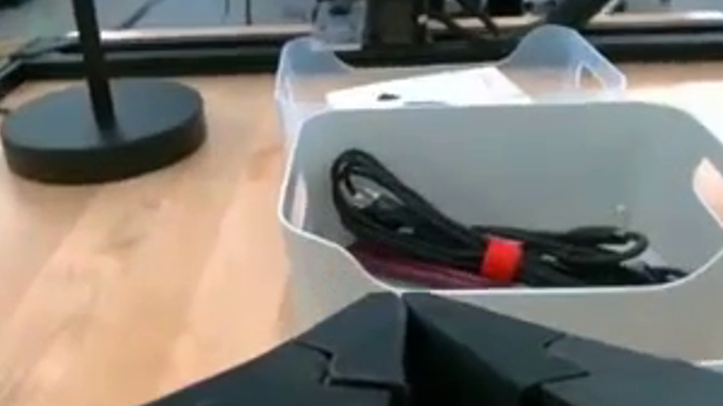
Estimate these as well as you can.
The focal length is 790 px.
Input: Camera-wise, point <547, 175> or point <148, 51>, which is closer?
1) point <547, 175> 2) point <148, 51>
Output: 1)
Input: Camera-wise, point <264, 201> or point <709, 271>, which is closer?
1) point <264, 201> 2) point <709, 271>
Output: 2)
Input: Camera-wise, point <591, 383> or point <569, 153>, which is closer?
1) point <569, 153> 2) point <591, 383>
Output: 2)
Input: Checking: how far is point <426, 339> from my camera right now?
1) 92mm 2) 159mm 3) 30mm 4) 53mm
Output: 1)
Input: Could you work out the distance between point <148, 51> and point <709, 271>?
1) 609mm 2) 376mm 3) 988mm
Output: 1)
